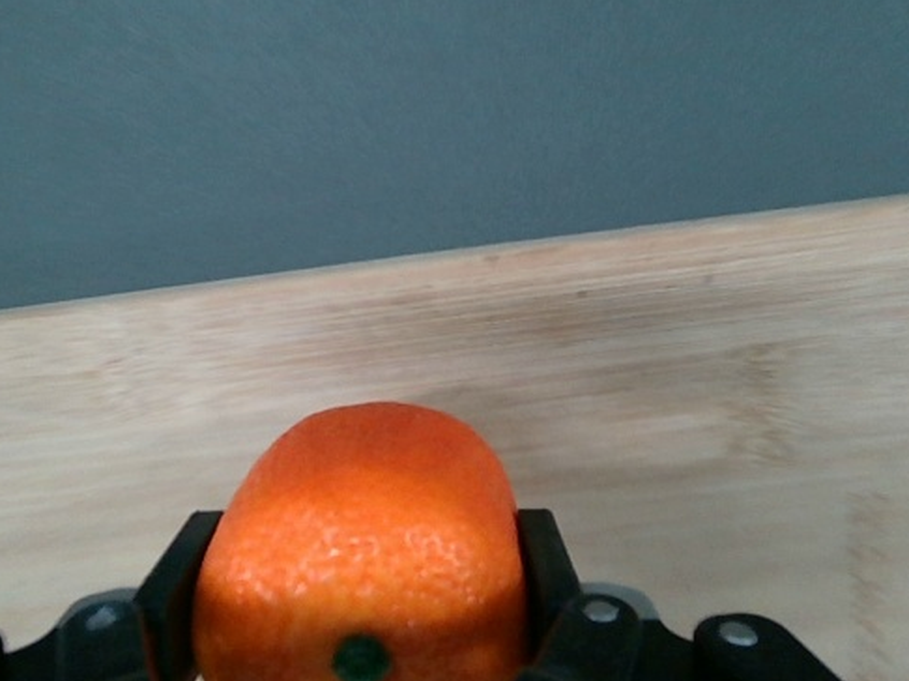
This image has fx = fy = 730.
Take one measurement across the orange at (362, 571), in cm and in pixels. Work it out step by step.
True span ≈ 5.8 cm
Edges: (201, 571), (520, 571)
Span in pixels = 520 - 201 = 319 px
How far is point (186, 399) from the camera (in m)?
0.211
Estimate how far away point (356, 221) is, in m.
0.214
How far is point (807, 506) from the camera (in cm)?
21.4
